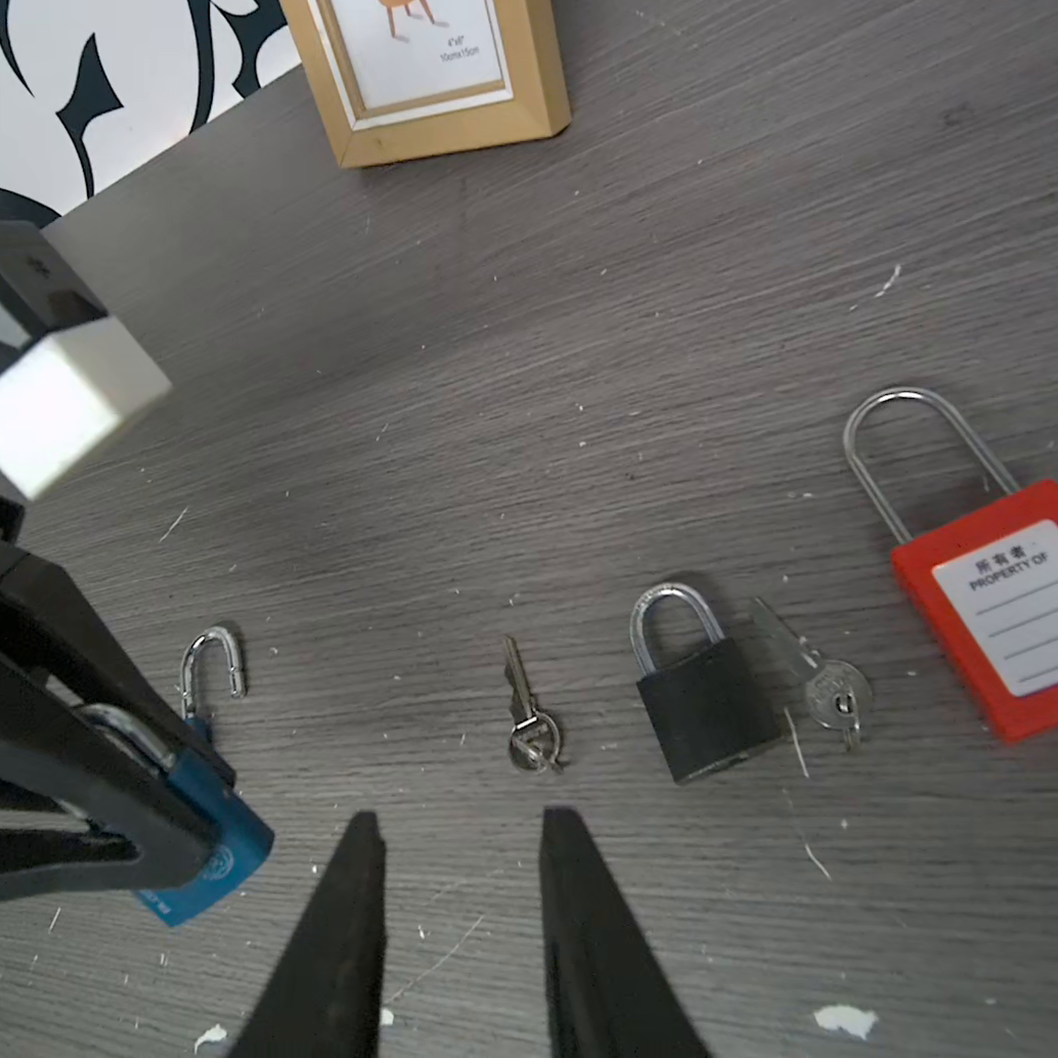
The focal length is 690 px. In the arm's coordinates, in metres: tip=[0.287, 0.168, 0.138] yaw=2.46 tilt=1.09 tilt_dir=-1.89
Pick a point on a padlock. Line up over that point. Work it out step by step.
Padlock: at (1052, 629)
Spot straight below the gripper: (719, 852)
Gap right in the image ≈ 0.084 m
Gap up in the image ≈ 0.039 m
Image right, in the arm's axes = (cos(yaw), sin(yaw)) = (cos(2.46), sin(2.46)) = (-0.777, 0.630)
Image up, in the arm's axes = (-sin(yaw), cos(yaw)) = (-0.630, -0.777)
Move = gap right · image right + gap up · image up = 0.084 · (-0.777, 0.630) + 0.039 · (-0.630, -0.777) = (-0.090, 0.023) m
Target = tip + move = (0.287, 0.168) + (-0.090, 0.023) = (0.197, 0.191) m
Length of the move = √((-0.090)² + 0.023²) = 0.093 m
Lined up before the move (within 0.02 m)? 0.093 ≥ 0.02, so no
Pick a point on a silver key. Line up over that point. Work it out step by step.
Silver key: at (533, 736)
Spot straight below the gripper: (719, 852)
Gap right in the image ≈ -0.053 m
Gap up in the image ≈ 0.032 m
Image right, in the arm's axes = (cos(yaw), sin(yaw)) = (cos(2.46), sin(2.46)) = (-0.777, 0.630)
Image up, in the arm's axes = (-sin(yaw), cos(yaw)) = (-0.630, -0.777)
Move = gap right · image right + gap up · image up = -0.053 · (-0.777, 0.630) + 0.032 · (-0.630, -0.777) = (0.021, -0.058) m
Target = tip + move = (0.287, 0.168) + (0.021, -0.058) = (0.308, 0.110) m
Length of the move = √(0.021² + (-0.058)²) = 0.062 m
Lined up before the move (within 0.02 m)? 0.062 ≥ 0.02, so no
